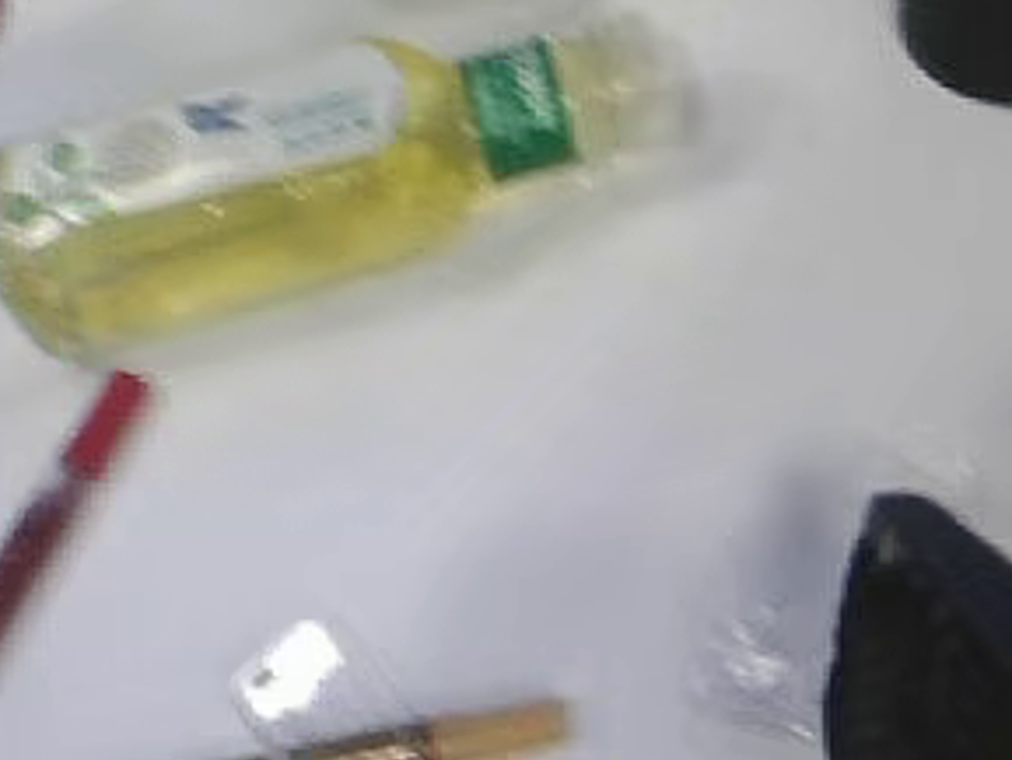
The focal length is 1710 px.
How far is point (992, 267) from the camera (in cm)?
48.8
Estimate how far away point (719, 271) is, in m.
0.509
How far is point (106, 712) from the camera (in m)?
0.477
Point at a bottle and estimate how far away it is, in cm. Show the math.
Position in the image: (190, 211)
Opposite edges: (304, 66), (364, 271)
Apparent size = sqrt((364 - 304)**2 + (271 - 66)**2) = 214 px
Actual size ~ 6.6 cm
Depth = focal length * actual size / apparent size = 1710 * 6.6 / 214 = 52.7 cm
